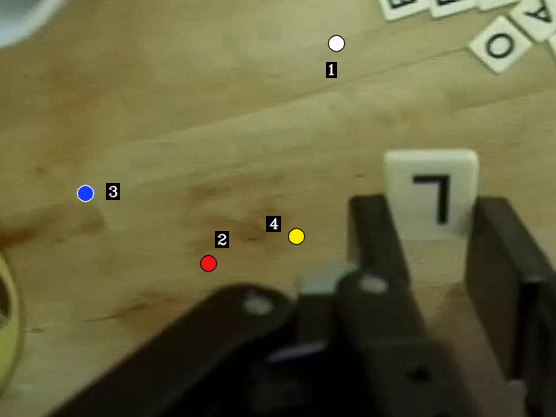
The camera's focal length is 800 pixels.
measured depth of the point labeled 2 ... 0.432 m.
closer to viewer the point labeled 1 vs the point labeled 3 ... The point labeled 1.
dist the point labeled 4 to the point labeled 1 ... 0.108 m.
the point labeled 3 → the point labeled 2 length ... 0.074 m.
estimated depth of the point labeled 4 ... 0.411 m.
